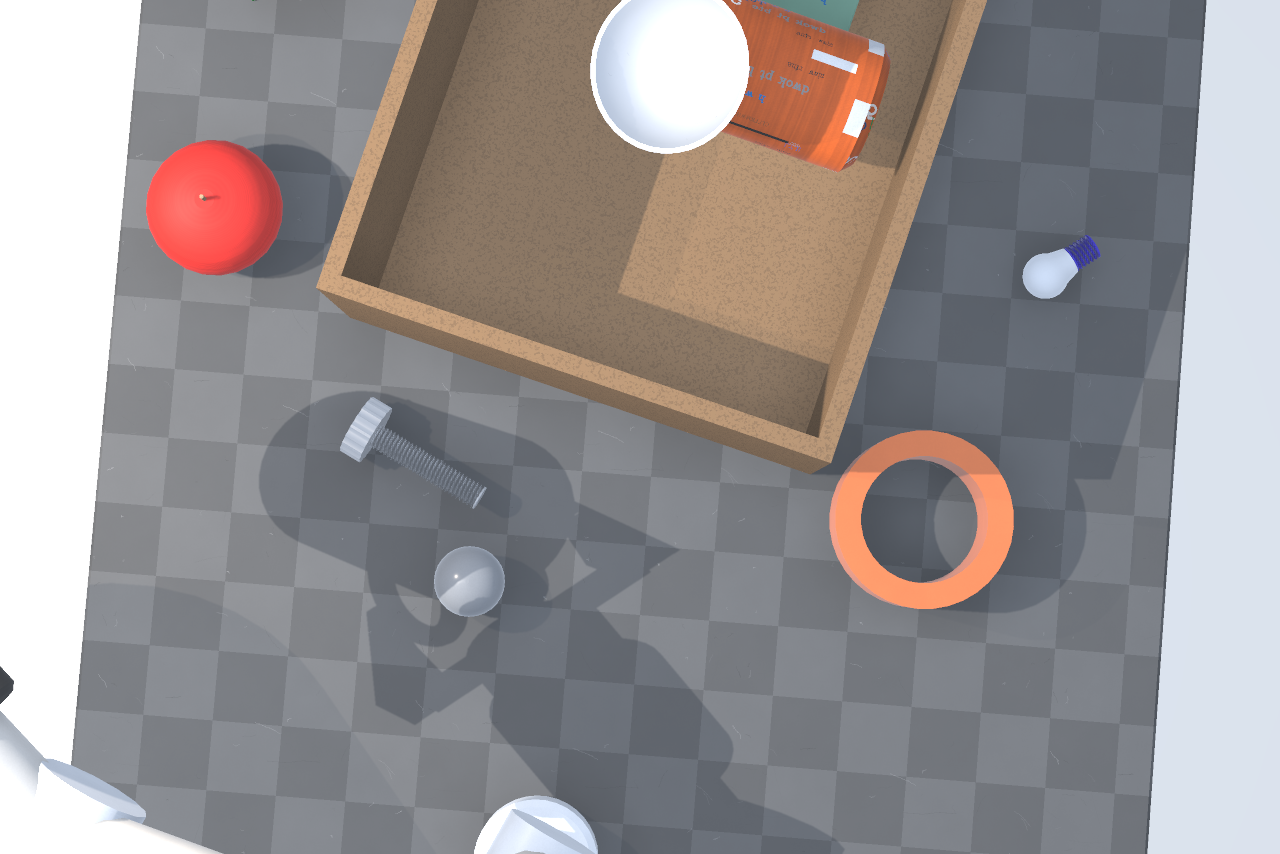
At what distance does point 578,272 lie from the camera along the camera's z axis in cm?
159.1

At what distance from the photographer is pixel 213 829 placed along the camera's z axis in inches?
62.00

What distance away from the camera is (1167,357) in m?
1.591

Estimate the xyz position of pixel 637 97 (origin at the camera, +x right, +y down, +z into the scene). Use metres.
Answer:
(-0.001, -0.189, 1.477)

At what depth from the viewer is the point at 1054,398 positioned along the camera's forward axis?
5.216 feet

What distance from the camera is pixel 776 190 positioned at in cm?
159.4

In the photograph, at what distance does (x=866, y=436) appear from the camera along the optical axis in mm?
1588

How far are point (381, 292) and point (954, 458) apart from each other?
36.3cm

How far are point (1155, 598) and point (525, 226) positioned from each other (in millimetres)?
450

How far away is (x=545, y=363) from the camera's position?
1420 mm

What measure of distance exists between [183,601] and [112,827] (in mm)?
395

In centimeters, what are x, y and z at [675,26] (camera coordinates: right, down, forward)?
(2.0, -22.9, 147.0)

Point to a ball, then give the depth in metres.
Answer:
[469, 581], 1.540 metres

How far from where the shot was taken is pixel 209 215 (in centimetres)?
152.1

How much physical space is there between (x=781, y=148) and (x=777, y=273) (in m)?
0.104
